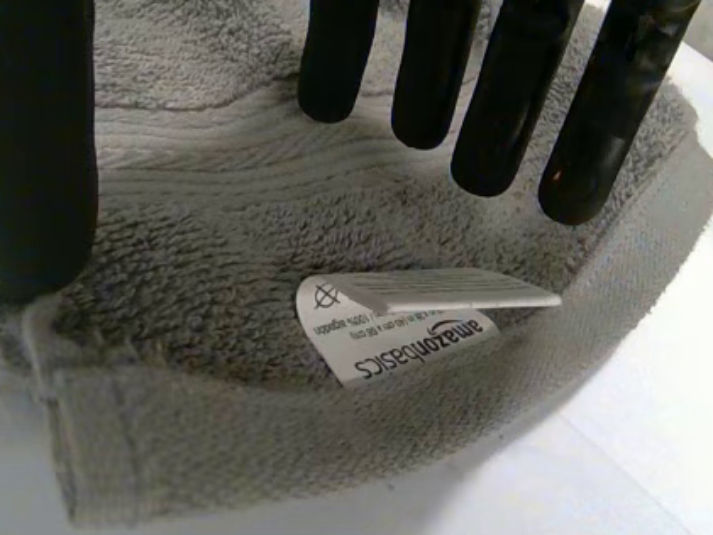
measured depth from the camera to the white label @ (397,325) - 131 mm
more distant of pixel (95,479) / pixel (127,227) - Pixel (127,227)
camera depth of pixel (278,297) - 125 mm
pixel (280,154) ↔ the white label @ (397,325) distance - 48 mm
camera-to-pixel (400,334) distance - 130 mm
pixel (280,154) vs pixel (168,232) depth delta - 27 mm
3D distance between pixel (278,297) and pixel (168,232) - 23 mm
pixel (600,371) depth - 163 mm
